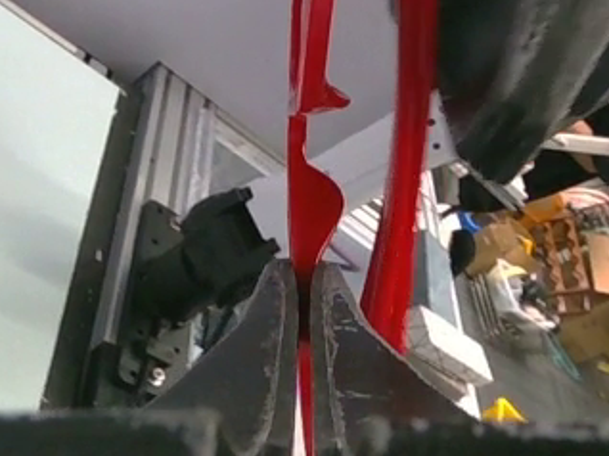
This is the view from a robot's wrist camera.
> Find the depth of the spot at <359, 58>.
Approx. 86.6 centimetres
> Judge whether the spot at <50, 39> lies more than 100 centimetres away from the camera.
No
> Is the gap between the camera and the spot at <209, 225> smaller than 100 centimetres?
Yes
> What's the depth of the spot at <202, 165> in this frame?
Approx. 83.9 centimetres
